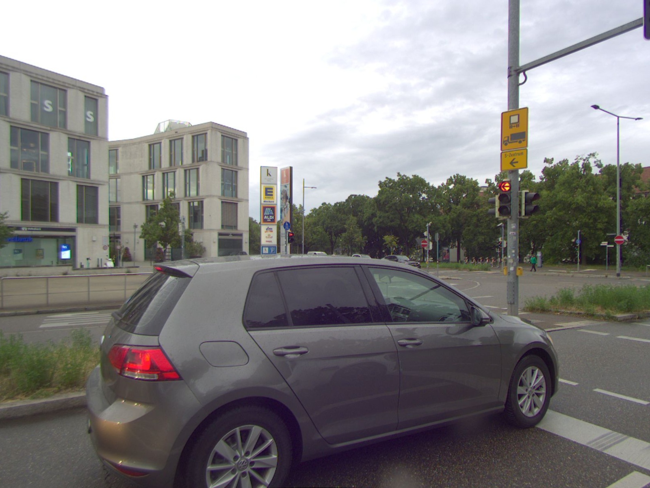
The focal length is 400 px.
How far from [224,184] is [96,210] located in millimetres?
23912

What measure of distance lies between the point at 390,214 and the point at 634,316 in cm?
5042

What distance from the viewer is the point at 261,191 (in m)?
39.1

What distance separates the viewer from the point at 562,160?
5877 centimetres

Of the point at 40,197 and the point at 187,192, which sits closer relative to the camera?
the point at 40,197

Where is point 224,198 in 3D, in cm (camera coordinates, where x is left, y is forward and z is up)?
(1271, 5041, 549)

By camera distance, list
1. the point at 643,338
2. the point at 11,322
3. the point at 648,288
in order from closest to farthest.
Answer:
1. the point at 643,338
2. the point at 11,322
3. the point at 648,288

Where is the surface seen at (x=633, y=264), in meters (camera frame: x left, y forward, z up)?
(-32.57, 42.86, -2.08)

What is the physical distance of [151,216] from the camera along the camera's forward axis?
21.1 metres

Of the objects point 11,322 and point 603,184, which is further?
point 603,184

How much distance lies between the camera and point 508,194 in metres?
54.8

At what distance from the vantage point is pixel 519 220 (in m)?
55.3

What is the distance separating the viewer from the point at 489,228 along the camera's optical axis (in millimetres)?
57423

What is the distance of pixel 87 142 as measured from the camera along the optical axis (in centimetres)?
3660

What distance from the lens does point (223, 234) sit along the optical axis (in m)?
49.5

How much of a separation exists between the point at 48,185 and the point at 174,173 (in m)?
17.7

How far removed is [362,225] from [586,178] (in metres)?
32.4

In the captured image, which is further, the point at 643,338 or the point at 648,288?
the point at 648,288

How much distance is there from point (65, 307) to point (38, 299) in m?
1.89

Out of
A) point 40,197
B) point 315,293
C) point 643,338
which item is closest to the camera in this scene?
point 315,293

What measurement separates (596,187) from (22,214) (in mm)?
59581

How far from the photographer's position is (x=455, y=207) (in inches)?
2462

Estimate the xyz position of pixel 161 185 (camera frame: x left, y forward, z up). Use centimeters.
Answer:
(2164, 5271, 749)
